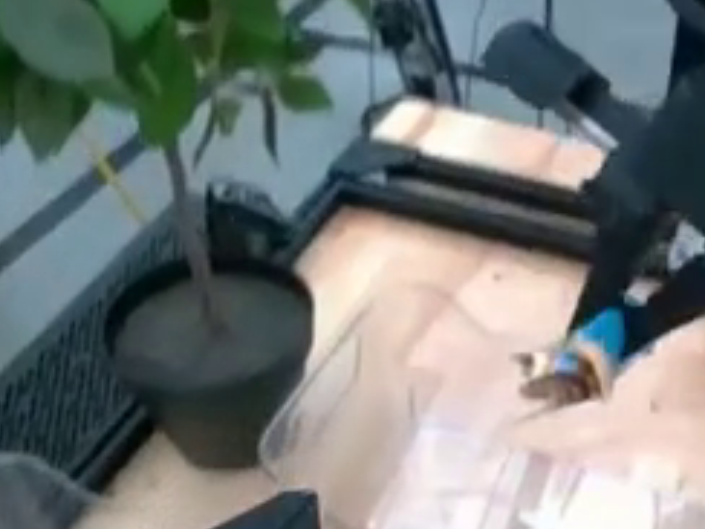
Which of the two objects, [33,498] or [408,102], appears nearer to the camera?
[33,498]

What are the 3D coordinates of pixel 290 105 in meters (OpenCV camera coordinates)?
(-0.025, -0.072, 0.455)

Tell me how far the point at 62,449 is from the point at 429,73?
1.83 meters

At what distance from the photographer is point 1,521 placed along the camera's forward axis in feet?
1.77

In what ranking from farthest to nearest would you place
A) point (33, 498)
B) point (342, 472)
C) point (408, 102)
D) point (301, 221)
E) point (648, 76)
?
point (648, 76) > point (408, 102) > point (301, 221) > point (342, 472) > point (33, 498)

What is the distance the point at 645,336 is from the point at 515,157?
1.844 ft

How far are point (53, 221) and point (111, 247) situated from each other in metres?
0.17

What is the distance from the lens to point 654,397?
2.102 ft

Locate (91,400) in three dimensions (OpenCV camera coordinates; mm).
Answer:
(-165, 90, 654)

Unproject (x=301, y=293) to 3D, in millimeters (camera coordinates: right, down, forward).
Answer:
(-29, 19, 615)

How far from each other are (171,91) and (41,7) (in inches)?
2.37

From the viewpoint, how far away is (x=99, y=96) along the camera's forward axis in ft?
1.16

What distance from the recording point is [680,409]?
629 mm

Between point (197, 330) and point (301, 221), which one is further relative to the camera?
point (301, 221)

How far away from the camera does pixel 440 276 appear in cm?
76.2

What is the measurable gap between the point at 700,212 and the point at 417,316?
0.46m

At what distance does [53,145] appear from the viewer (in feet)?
1.23

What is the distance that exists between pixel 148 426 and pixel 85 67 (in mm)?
367

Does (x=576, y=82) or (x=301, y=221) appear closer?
(x=576, y=82)

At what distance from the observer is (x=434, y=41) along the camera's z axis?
2308mm

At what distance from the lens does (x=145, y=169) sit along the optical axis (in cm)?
254.4

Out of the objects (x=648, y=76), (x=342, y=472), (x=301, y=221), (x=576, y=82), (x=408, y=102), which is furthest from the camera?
(x=648, y=76)

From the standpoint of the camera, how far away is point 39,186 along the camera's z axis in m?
2.53
